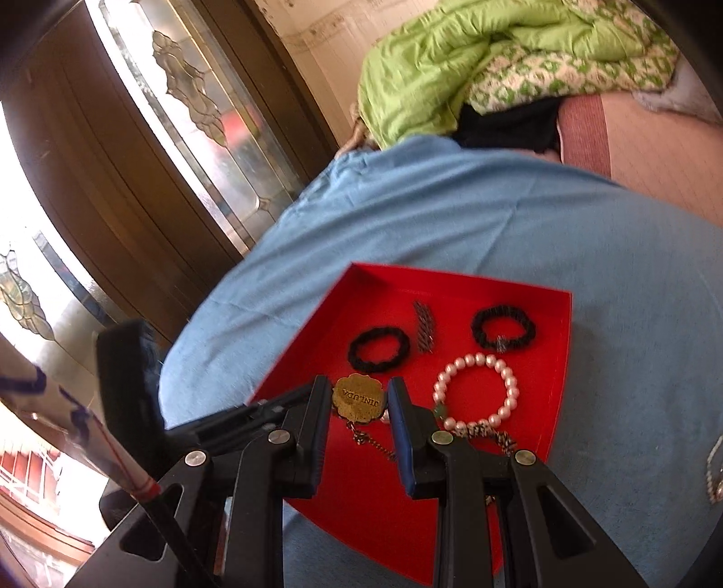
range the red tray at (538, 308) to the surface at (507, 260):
8.5 cm
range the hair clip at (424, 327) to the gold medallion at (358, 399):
15.5 cm
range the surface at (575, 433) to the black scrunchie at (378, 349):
19.1 cm
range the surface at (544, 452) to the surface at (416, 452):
12.1 cm
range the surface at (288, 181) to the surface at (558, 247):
94.1 cm
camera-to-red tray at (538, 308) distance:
21.2 cm
